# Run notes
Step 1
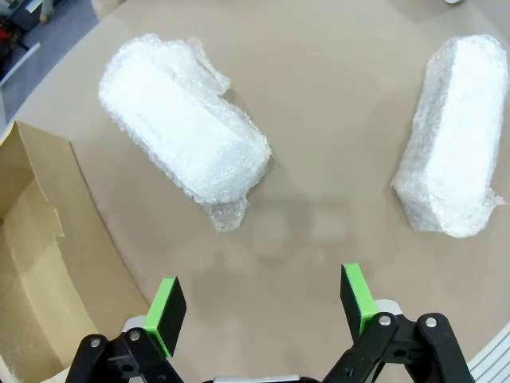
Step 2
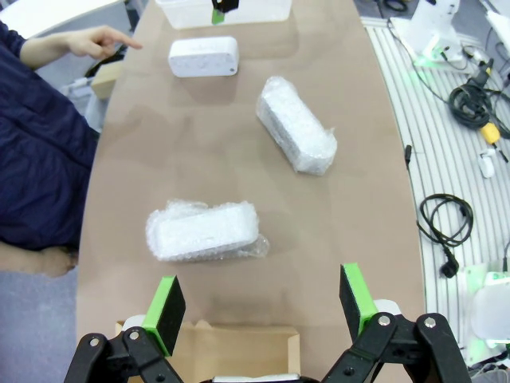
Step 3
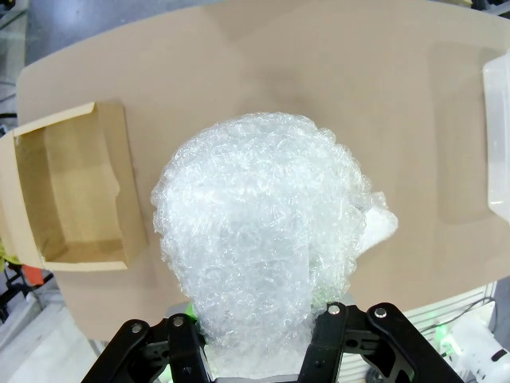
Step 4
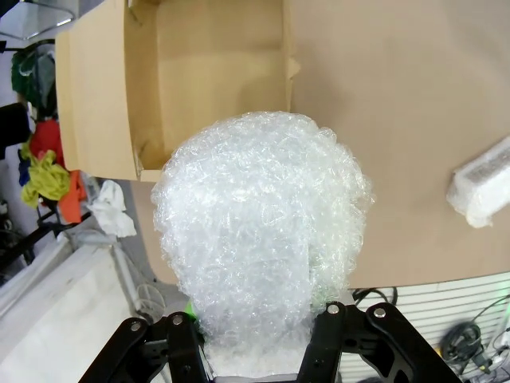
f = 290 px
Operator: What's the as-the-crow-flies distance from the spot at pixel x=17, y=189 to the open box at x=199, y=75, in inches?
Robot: Around 80.1 inches, point to point.
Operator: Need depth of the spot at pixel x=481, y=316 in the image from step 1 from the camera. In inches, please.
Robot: Close to 8.1 inches.
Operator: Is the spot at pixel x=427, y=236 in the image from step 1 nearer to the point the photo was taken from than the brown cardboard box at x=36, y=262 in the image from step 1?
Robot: yes
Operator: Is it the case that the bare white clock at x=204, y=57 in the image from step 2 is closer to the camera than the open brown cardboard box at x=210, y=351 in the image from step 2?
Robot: no
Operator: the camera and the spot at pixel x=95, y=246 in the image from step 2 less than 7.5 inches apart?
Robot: no
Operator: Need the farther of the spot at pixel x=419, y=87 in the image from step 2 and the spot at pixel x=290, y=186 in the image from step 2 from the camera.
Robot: The spot at pixel x=419, y=87 in the image from step 2 is more distant.
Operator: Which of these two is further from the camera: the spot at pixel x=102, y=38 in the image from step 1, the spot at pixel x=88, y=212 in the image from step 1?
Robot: The more distant is the spot at pixel x=102, y=38 in the image from step 1.
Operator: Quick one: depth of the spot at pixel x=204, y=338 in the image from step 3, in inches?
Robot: The spot at pixel x=204, y=338 in the image from step 3 sits about 4.1 inches away.
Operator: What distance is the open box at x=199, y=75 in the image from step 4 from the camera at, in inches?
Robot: Around 14.4 inches.
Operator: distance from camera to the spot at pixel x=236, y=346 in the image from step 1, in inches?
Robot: 9.5 inches from the camera.
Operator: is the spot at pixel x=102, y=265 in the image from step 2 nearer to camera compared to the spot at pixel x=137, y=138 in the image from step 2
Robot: yes
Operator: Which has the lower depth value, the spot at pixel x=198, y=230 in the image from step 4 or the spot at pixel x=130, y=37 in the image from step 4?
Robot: It looks like the spot at pixel x=198, y=230 in the image from step 4 is nearer.
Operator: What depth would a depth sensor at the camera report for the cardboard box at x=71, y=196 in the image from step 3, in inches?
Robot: Looks like 17.7 inches.
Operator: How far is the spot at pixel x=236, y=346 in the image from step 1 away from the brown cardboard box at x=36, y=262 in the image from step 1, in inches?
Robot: Best guess: 10.6 inches.
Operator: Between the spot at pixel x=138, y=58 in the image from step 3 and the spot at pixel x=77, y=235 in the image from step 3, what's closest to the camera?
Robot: Going with the spot at pixel x=138, y=58 in the image from step 3.
